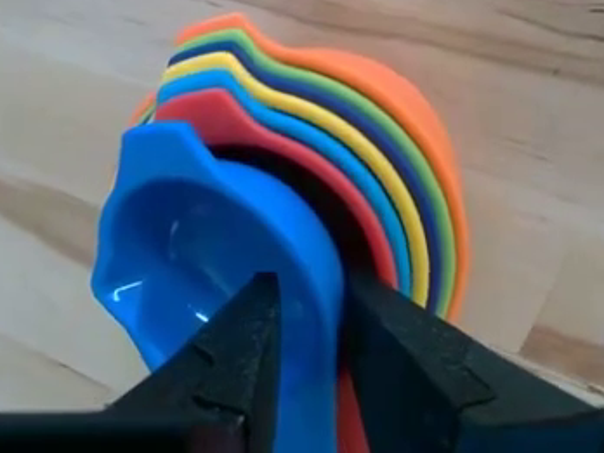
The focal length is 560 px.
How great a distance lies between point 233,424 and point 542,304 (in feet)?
0.461

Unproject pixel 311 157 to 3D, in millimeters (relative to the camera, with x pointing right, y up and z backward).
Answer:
(2, 13, -108)

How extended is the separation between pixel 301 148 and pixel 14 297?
7.35 inches

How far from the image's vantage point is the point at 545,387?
0.066 m

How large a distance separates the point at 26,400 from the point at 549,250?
0.234 meters

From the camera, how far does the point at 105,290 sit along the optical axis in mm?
122

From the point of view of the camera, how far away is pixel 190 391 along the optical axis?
62mm

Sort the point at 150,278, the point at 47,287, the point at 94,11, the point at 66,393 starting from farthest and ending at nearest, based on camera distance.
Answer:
the point at 66,393, the point at 47,287, the point at 94,11, the point at 150,278

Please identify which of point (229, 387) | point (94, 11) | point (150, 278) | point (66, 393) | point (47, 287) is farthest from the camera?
point (66, 393)

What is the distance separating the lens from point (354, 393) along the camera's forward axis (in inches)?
3.92

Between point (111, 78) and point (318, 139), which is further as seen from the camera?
point (111, 78)

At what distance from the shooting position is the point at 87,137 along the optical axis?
0.646ft

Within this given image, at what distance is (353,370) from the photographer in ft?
0.325

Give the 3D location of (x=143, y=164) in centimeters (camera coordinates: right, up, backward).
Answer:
(-3.1, 1.2, -10.8)

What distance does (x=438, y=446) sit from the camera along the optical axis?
0.066 metres

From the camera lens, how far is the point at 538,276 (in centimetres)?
16.8

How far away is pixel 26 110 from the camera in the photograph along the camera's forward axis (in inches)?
7.90

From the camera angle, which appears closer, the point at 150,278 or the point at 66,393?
the point at 150,278

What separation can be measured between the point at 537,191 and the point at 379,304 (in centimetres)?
9.0

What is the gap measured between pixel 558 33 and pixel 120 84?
5.22 inches

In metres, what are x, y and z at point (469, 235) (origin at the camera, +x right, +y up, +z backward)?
(0.049, -0.002, -0.170)

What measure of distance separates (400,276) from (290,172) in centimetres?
3.0
